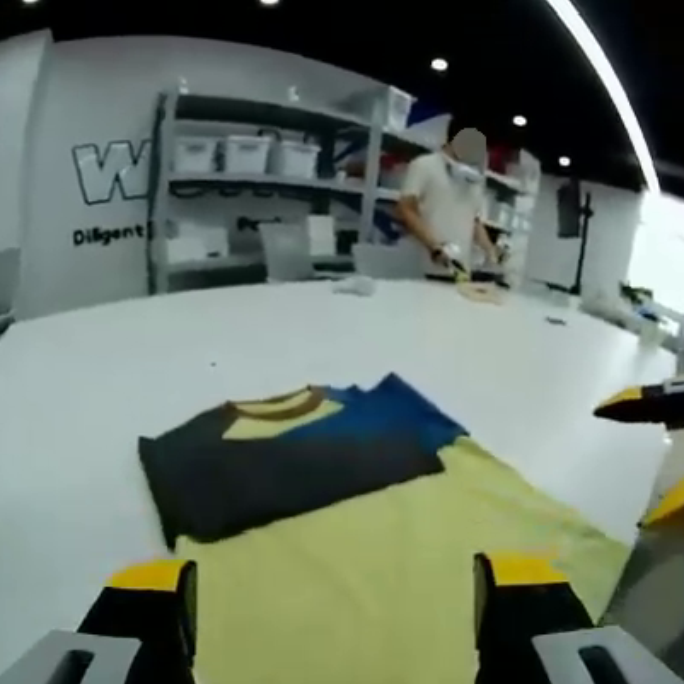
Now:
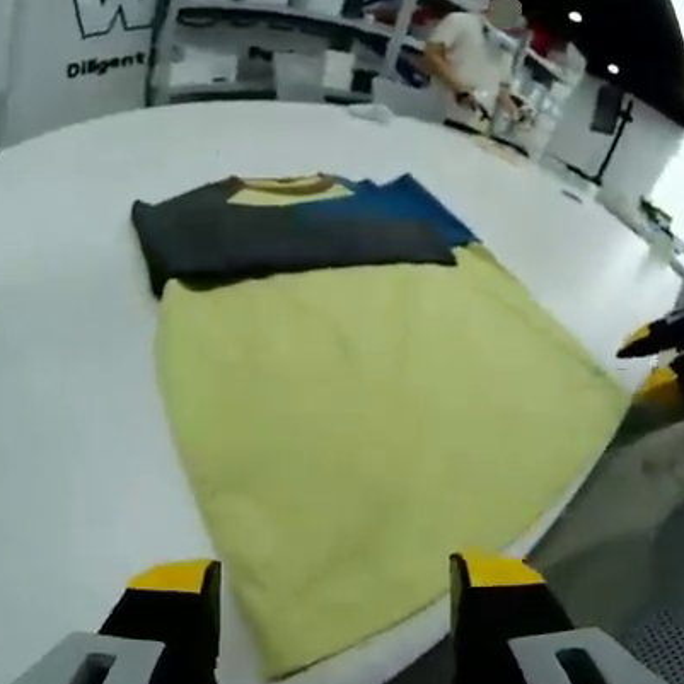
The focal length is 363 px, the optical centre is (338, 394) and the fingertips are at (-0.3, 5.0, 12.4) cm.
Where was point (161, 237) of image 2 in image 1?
[167, 486]
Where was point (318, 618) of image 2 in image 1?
out of view
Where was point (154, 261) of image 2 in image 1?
[164, 511]
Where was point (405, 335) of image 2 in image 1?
[397, 565]
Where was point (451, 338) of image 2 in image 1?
[441, 556]
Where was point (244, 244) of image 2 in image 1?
[244, 492]
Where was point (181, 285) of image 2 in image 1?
[191, 540]
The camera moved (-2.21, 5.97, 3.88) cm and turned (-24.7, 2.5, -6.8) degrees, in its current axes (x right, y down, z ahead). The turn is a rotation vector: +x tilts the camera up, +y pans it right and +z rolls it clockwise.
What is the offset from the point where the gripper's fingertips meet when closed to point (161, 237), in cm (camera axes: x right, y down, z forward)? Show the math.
Same point in image 1: (167, 486)
Lens distortion: too large to triangulate
Estimated depth ≈ 24.7 cm
Right of the camera ≈ -14.2 cm
Down from the camera ≈ -12.6 cm
Offset = (right, down, depth) - fingertips = (-14.2, -12.6, 24.7) - (-0.3, 5.0, 12.4) = (-13.9, -17.6, 12.3) cm
Between the fingers? no
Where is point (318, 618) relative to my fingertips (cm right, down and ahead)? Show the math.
Same point in image 1: out of view, so can't triangulate
Estimated depth ≈ 13.3 cm
Right of the camera ≈ -0.9 cm
Down from the camera ≈ 9.5 cm
Offset = (right, down, depth) - fingertips = (-0.9, 9.5, 13.3) - (-0.3, 5.0, 12.4) = (-0.6, 4.5, 0.9) cm
Between the fingers? no
